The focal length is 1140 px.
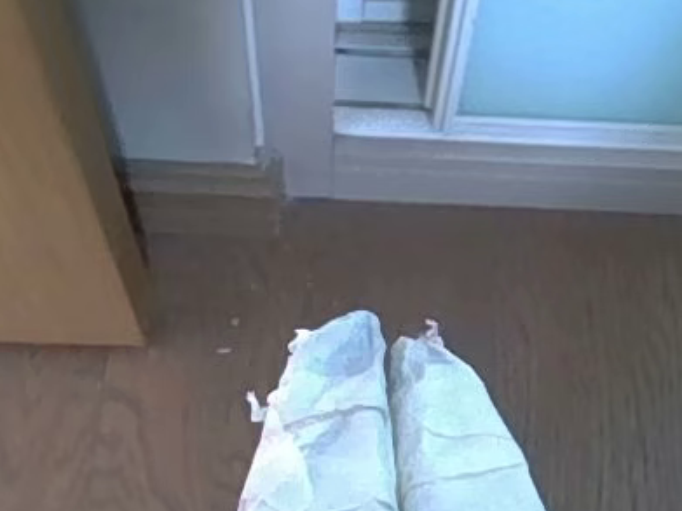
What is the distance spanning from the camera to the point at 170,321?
2.492 ft

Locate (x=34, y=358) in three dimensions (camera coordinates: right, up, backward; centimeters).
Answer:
(-20.3, -6.8, -74.0)

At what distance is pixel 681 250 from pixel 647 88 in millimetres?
141

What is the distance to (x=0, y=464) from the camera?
0.706 m

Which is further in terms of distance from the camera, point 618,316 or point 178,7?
point 618,316

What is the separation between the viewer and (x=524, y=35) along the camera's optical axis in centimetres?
67.4

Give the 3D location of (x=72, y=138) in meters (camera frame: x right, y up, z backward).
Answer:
(-0.121, 0.052, -0.518)

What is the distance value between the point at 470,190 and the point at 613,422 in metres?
0.185

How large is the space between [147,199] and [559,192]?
0.919 ft

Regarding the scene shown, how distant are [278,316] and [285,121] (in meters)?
0.132

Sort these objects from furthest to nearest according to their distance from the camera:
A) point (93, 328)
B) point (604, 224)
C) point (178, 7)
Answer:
point (604, 224)
point (93, 328)
point (178, 7)

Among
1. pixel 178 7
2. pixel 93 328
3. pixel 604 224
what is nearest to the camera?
pixel 178 7

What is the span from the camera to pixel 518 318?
30.58 inches

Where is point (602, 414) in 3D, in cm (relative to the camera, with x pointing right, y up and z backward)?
(17.0, -10.5, -74.8)

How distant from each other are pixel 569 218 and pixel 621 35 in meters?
0.172

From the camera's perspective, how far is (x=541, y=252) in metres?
0.801

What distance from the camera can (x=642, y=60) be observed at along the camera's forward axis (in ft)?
2.270

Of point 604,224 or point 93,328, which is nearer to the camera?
point 93,328

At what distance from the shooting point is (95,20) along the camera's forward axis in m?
0.611

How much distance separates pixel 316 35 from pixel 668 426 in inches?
13.35

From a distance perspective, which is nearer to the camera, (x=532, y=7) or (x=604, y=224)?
(x=532, y=7)

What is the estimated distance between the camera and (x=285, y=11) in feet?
2.053

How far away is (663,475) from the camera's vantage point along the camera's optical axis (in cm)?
73.1
